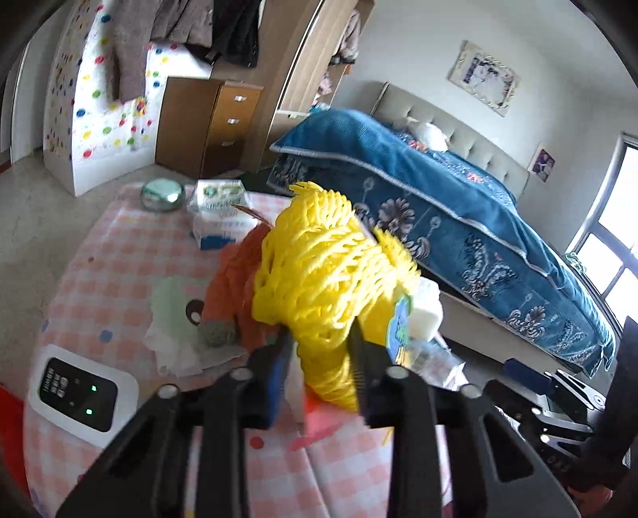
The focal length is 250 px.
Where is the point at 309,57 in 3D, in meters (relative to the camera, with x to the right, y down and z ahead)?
(-0.057, -1.384, 1.168)

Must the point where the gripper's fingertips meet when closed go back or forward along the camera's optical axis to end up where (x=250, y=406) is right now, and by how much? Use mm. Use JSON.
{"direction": "back", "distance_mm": 63}

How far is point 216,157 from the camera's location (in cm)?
122.7

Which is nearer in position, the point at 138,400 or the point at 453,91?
the point at 138,400

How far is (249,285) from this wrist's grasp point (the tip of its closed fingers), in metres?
0.06

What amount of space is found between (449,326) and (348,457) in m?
0.72

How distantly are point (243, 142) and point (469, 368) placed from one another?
1.75 metres

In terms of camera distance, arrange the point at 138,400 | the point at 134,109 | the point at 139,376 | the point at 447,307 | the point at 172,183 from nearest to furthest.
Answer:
1. the point at 138,400
2. the point at 139,376
3. the point at 172,183
4. the point at 447,307
5. the point at 134,109

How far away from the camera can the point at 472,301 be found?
61.4 cm

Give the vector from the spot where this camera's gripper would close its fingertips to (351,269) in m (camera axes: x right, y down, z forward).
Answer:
(0.016, -0.035, -0.011)

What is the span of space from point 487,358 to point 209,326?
1.25m

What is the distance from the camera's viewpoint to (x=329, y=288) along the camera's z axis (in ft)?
0.36

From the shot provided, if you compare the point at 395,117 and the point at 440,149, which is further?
the point at 395,117

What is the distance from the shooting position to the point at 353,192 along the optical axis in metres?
0.56

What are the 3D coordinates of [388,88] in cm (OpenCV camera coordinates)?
(69.2, -176.0, 184.9)

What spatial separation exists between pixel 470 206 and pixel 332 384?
549mm

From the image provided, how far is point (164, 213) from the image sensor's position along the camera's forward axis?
27.3cm

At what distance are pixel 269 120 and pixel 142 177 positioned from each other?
83.5 centimetres

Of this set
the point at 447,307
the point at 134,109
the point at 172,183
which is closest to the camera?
the point at 172,183

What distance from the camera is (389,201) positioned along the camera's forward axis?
543 millimetres

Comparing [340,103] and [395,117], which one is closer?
[395,117]

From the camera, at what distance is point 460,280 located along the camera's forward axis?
58.9 centimetres

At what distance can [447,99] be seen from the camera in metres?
1.79

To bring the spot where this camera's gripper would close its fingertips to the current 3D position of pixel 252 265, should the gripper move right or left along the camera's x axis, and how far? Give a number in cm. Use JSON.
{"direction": "left", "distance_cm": 4.9}

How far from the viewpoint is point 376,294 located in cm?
12.4

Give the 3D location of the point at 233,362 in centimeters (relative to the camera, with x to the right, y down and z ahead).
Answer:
(-6.4, 7.1, 16.9)

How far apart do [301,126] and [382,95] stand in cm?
208.8
